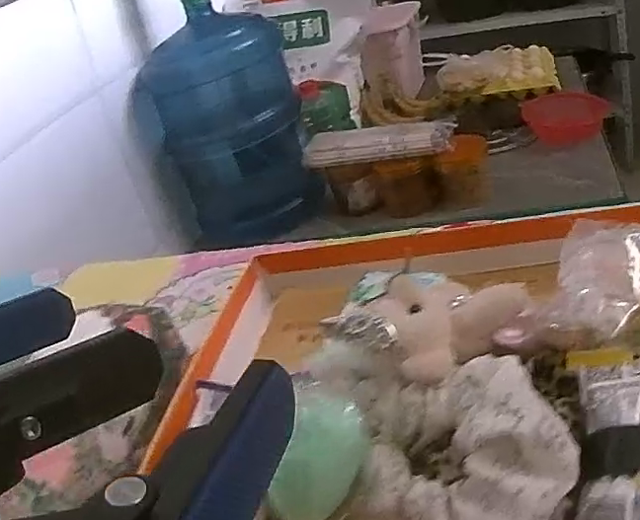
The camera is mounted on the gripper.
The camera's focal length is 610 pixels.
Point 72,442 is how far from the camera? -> Point 72,442 sits about 26.1 cm away.
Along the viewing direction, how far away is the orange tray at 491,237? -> It's roughly 33.8 cm from the lens.
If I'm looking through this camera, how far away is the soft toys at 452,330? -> The depth is 24.5 cm.
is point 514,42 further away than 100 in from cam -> No.
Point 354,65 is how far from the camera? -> Approximately 134.9 cm.
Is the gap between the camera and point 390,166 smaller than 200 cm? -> Yes.
